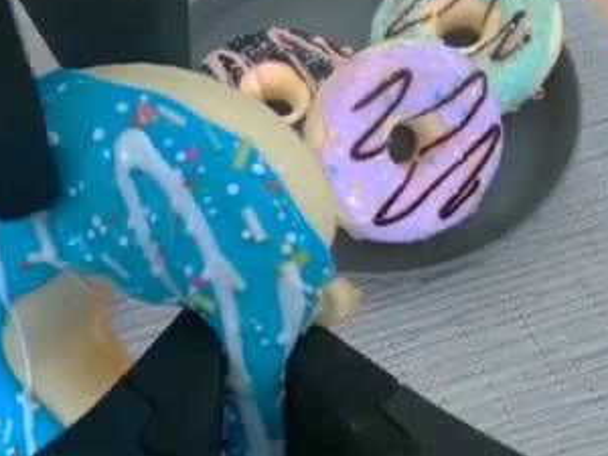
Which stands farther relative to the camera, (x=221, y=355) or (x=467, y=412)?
(x=467, y=412)

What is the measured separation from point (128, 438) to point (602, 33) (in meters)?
0.366

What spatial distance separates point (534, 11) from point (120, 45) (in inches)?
9.65

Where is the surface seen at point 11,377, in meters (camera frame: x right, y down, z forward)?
(-0.046, 0.024, 0.098)

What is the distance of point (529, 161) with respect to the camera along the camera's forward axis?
0.316 meters

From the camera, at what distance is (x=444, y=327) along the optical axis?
0.291 meters

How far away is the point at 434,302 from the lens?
296 millimetres

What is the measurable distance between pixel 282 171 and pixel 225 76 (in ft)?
0.758

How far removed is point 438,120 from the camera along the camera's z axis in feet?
0.917

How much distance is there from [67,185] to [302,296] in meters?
0.036

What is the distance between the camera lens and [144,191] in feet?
0.278

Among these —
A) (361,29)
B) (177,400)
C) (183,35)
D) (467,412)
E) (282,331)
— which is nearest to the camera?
(177,400)

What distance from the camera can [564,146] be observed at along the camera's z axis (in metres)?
0.310

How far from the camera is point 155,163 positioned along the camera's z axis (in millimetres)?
84

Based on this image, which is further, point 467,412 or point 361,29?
point 361,29

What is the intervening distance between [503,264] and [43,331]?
9.50 inches

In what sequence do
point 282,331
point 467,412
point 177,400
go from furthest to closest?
point 467,412, point 282,331, point 177,400

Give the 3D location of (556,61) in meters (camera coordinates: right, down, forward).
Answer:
(0.110, -0.074, 0.320)

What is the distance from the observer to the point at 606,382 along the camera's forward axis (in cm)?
28.5

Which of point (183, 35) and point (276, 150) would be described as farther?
point (183, 35)

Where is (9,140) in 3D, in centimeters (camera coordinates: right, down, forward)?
(-3.9, -1.2, 8.2)

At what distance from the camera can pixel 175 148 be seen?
8.3 cm
